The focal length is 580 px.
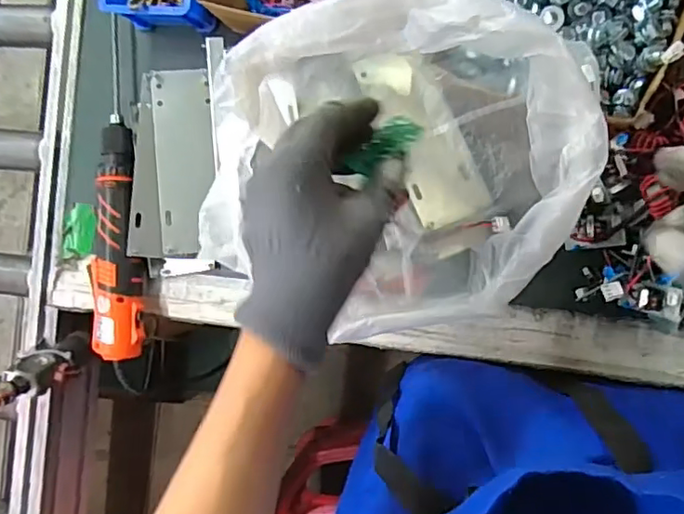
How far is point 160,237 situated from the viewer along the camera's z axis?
595 mm

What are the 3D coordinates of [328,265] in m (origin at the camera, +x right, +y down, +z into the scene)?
(-0.006, 0.004, 0.303)

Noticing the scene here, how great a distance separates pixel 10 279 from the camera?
0.719 meters

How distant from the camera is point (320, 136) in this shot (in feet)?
1.046

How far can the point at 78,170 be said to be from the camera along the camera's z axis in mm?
641

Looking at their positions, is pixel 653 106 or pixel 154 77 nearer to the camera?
pixel 653 106

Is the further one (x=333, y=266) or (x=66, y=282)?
(x=66, y=282)

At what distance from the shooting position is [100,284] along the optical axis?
0.600 meters

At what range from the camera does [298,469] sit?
3.627 feet

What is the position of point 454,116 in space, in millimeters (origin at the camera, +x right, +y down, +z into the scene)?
(97, -120, 489)

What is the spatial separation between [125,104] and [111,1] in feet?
0.320

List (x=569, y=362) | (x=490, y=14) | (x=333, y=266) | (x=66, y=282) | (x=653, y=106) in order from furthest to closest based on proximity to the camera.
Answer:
(x=66, y=282) > (x=569, y=362) > (x=653, y=106) > (x=490, y=14) > (x=333, y=266)

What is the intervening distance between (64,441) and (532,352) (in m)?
0.549

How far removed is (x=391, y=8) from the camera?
1.250ft

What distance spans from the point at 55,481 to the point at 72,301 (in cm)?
22.1

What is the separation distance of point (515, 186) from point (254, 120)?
0.722ft

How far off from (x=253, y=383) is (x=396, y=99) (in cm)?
29.4

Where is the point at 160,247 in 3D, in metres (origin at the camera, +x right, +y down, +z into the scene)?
(-0.177, -0.010, 0.601)

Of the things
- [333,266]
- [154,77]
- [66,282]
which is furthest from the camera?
[66,282]

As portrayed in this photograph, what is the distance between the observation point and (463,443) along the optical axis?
40.5cm

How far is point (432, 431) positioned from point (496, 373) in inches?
3.52

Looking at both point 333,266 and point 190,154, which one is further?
point 190,154

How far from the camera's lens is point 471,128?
0.486m
